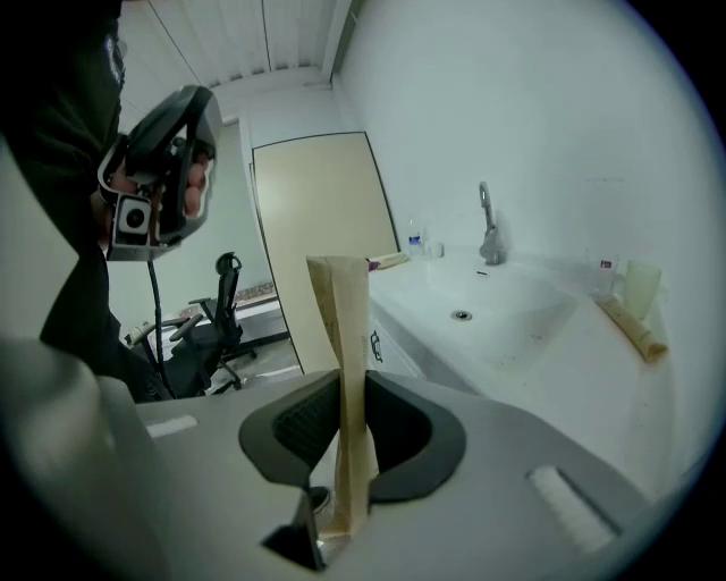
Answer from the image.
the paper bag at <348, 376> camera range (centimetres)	9.6
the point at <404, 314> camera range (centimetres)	29.4
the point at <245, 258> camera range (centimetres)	159.6
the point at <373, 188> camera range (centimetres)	114.9
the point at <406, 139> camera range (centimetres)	73.9
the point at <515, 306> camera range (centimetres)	37.0
